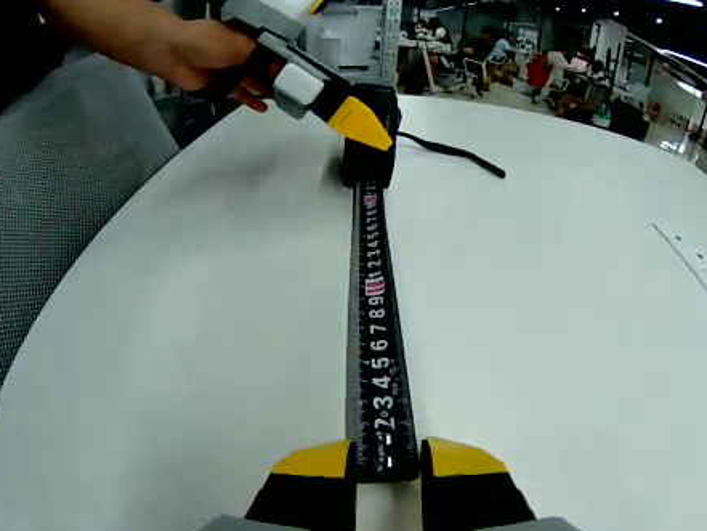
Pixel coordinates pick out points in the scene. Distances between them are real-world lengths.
The straight-line distance between pixel (424, 50) and pixel (537, 52) is 226.3 cm.
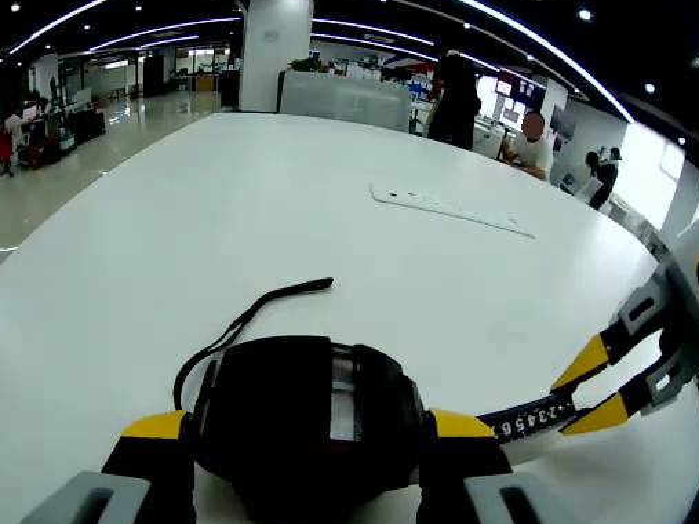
The straight-line distance between pixel (331, 269) and pixel (557, 361) is 24.0 cm.
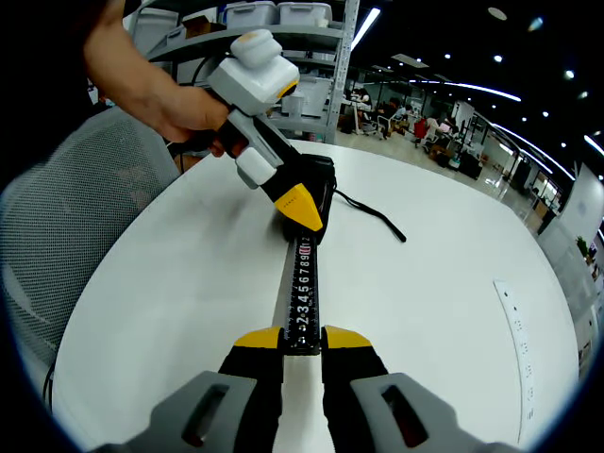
The straight-line distance between pixel (230, 306) and pixel (423, 102) is 664.3 cm.
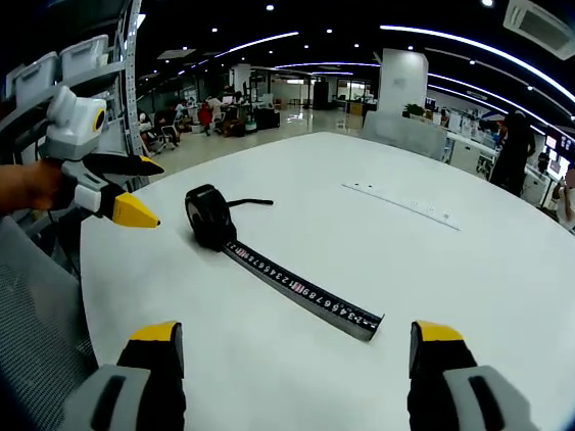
The straight-line distance between pixel (175, 182) and pixel (195, 389) is 54.7 cm.
